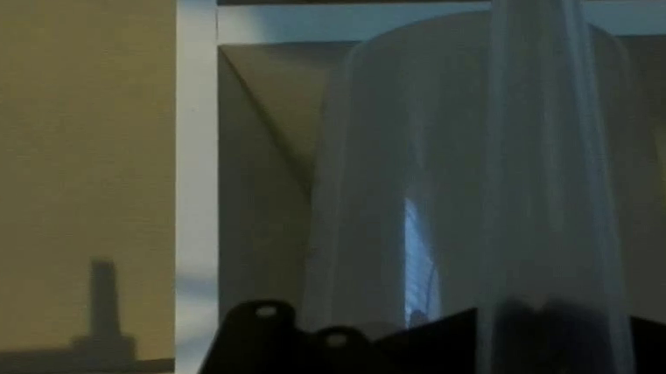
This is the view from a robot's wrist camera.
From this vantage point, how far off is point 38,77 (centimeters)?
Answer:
Roughly 64.2 centimeters.
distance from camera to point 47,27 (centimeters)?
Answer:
It's about 64.8 centimeters away.
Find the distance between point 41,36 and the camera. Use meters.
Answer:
About 0.648 meters from the camera.
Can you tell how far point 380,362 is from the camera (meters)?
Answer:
0.111 meters, roughly.
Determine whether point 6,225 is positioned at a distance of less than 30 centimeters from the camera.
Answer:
no
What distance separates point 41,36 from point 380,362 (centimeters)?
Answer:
I get 63.1 centimeters.
